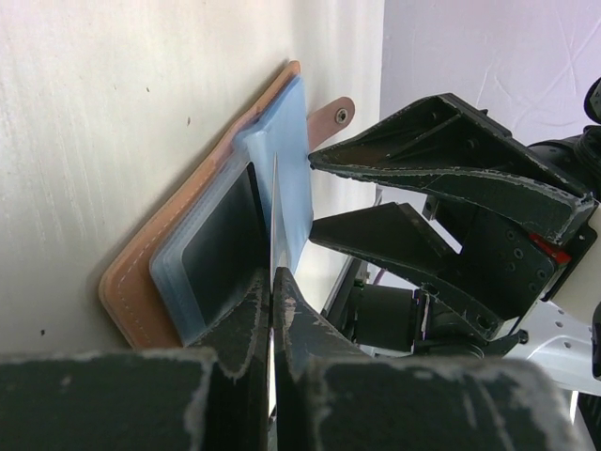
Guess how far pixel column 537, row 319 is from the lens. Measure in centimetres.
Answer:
35.7 centimetres
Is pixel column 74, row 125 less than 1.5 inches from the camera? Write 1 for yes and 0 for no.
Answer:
0
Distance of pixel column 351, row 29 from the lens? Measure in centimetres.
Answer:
34.4 centimetres
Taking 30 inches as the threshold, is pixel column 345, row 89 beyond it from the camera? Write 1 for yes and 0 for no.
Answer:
0
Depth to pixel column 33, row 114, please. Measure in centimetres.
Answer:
7.5 centimetres
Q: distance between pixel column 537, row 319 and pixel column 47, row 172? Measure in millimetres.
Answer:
388 millimetres
